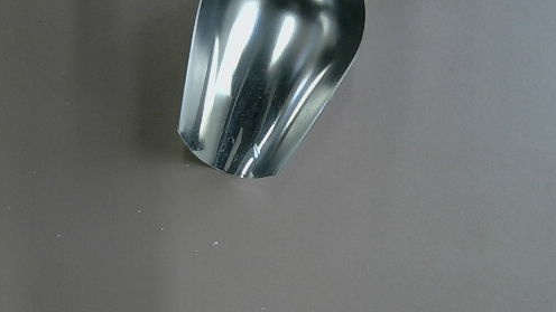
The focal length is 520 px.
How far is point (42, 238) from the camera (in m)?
0.334
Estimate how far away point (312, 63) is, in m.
0.312
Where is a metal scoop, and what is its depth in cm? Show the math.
Location: (281, 7)
Edges: (195, 29), (352, 59)
Span in pixels = √((352 − 195)² + (59 − 29)²) = 160 px
Actual span ≈ 9.3 cm
Distance = focal length × actual span / span in pixels = 520 × 9.3 / 160 = 30.2 cm
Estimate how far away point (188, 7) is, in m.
0.335
